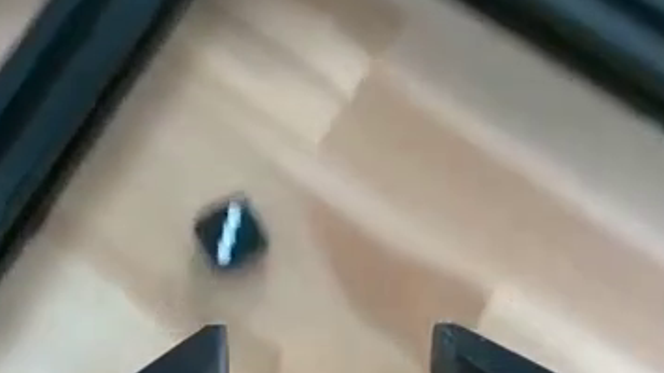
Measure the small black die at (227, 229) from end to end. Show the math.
Physical size ≈ 1.5 cm
Endpoints: (215, 204), (245, 264)
Size in the image = √((245 - 215)² + (264 - 204)²) = 67 px
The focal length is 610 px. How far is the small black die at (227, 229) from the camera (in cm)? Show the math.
Distance = focal length · physical size / size in the image = 610 · 1.5 / 67 = 13.7 cm
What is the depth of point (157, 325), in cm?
14.5
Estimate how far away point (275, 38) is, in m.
0.151
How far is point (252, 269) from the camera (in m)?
0.146
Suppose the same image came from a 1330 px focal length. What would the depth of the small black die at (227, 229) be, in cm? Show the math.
Distance = focal length · physical size / size in the image = 1330 · 1.5 / 67 = 29.8 cm
